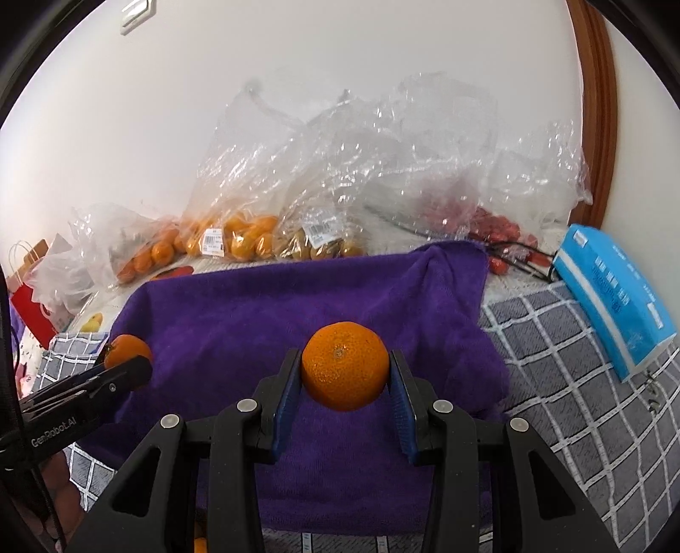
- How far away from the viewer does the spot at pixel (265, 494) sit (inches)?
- Roughly 4.6in from the viewpoint.
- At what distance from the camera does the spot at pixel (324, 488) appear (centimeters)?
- It's 11.9cm away.
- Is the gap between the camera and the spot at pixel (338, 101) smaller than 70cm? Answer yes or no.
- yes
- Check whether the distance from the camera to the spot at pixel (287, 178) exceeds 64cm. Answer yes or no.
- no
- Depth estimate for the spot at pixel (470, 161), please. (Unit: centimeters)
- Somewhere near 19.3cm.
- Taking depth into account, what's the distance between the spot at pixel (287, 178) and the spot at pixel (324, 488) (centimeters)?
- About 32.1cm apart.
